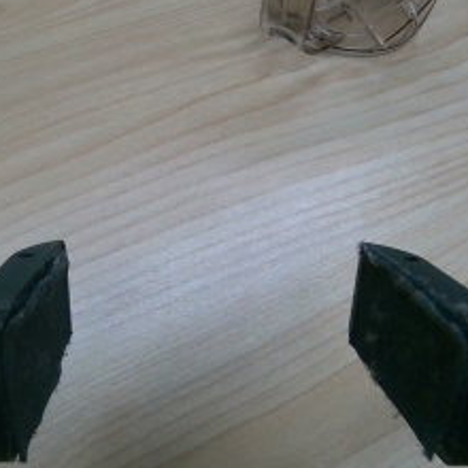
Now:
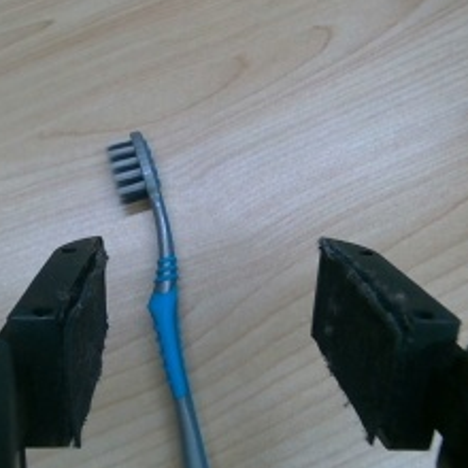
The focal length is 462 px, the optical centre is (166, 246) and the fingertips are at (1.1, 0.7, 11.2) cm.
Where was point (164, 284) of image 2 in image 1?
out of view
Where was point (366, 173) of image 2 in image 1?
[97, 85]
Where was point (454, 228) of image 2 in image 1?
[177, 125]
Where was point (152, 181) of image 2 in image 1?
out of view
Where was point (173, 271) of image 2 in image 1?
out of view
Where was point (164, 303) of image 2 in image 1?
out of view
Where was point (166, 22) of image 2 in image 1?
out of view
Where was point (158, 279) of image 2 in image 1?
out of view
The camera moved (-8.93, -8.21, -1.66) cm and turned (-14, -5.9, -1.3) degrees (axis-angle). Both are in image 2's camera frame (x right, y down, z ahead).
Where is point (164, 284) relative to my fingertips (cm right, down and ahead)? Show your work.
Same point in image 1: out of view, so can't triangulate
Depth ≈ 16.9 cm
Right of the camera = (x − centre x) × depth ÷ focal length = (164 − 166) × 16.9 ÷ 462 = -0.1 cm
Down from the camera = (y − centre y) × depth ÷ focal length = (284 − 246) × 16.9 ÷ 462 = 1.4 cm
Offset = (right, down, depth) − fingertips = (-0.1, 1.4, 16.9) − (1.1, 0.7, 11.2) = (-1.2, 0.7, 5.7) cm
Between the fingers? no
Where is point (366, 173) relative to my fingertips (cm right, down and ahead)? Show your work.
Same point in image 1: (97, 85)
Lens distortion: small
Corrected for the turn = (97, 85) rotated by (14, 5.9, 1.3) degrees = (145, -55)
Parallax in y = -55 − 173 = -228 px
Pixels from centre = -55 − 246 = -301 px
Depth = (focal length × move down − pixels from centre × move ahead) ÷ parallax = (462 × (-8.21) − (-301) × (-1.66)) ÷ (-228) = (-3793.02 − 499.66) ÷ (-228) = -4292.68 ÷ (-228) = 18.8 cm
Right of the camera = (x − centre x) × depth ÷ focal length = (366 − 166) × 18.8 ÷ 462 = 8.1 cm
Down from the camera = (y − centre y) × depth ÷ focal length = (173 − 246) × 18.8 ÷ 462 = -3.0 cm
Offset = (right, down, depth) − fingertips = (8.1, -3.0, 18.8) − (1.1, 0.7, 11.2) = (7.0, -3.7, 7.6) cm
Between the fingers? no
